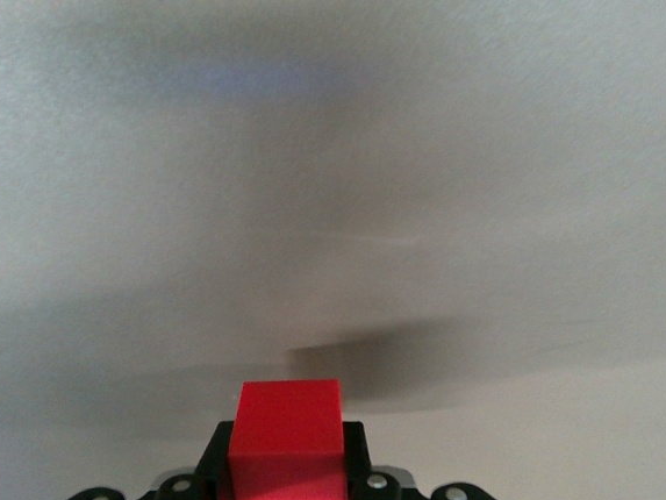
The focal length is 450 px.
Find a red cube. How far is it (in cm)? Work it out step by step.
Location: (287, 468)
Edge pixels: (229, 457), (343, 453)
Apparent size = √((343 − 229)² + (457 − 453)²) = 114 px
Real size ≈ 3.3 cm
Depth = focal length × real size ÷ apparent size = 450 × 3.3 ÷ 114 = 13.0 cm
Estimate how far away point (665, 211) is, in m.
0.134
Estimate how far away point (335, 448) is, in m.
0.128
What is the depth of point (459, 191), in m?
0.135
